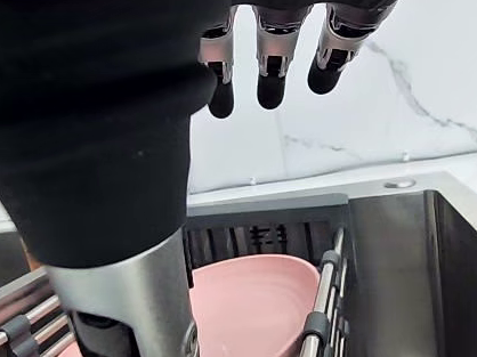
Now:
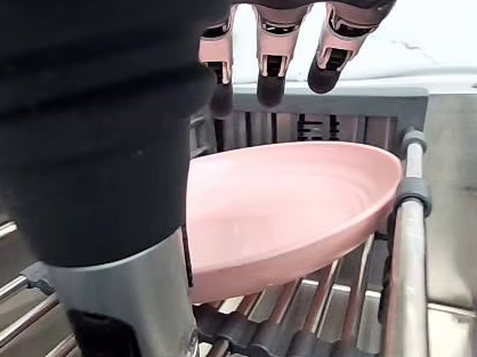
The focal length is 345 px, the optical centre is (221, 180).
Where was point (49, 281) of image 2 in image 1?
on the gripper
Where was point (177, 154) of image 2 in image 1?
on the gripper
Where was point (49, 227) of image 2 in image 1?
on the gripper
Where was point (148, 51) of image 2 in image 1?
on the gripper
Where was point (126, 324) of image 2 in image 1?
on the gripper
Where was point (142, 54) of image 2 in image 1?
on the gripper
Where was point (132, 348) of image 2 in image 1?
on the gripper
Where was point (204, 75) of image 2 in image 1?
on the gripper
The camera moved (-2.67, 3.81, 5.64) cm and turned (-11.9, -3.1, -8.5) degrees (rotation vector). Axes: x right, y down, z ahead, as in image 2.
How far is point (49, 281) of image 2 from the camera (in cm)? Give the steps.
Same point in image 1: it moves with the camera, so can't triangulate
Depth by eye ≈ 6.4 cm
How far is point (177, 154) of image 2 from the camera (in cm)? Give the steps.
Same point in image 1: it moves with the camera, so can't triangulate
Depth by eye ≈ 6.1 cm
